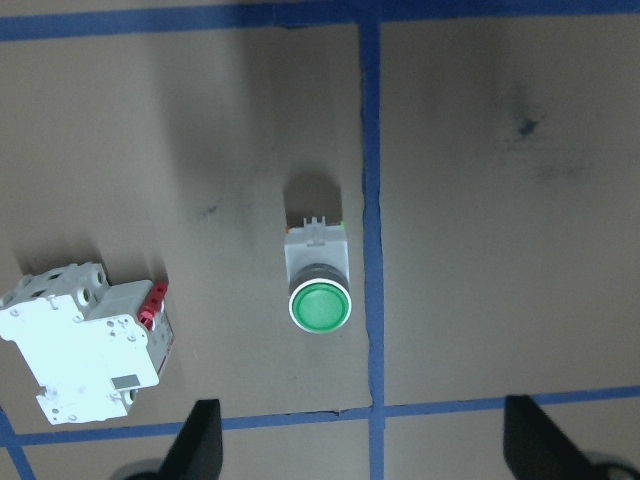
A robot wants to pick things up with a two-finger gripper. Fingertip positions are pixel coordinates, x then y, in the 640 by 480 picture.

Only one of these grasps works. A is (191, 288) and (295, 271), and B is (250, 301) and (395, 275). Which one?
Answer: B

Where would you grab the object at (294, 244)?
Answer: [[265, 274], [370, 265]]

